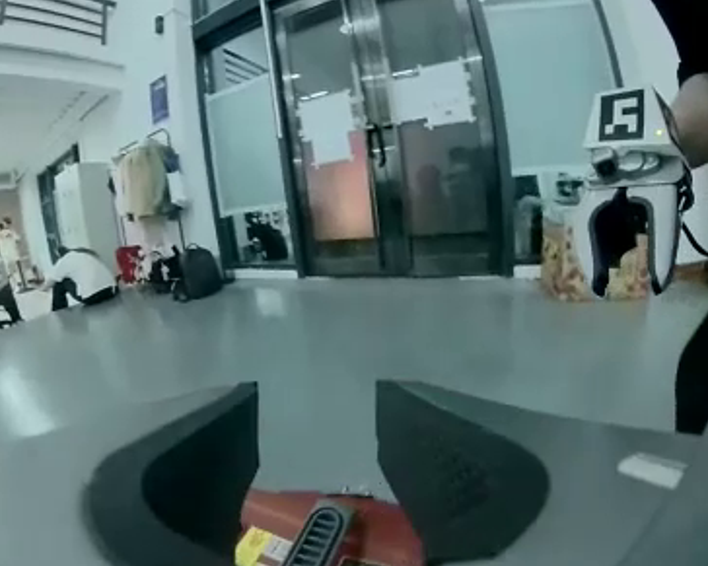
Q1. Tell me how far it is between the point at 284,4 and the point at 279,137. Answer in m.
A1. 1.25

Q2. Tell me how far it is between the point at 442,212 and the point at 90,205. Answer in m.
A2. 3.81

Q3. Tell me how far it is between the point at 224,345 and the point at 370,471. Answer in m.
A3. 1.07

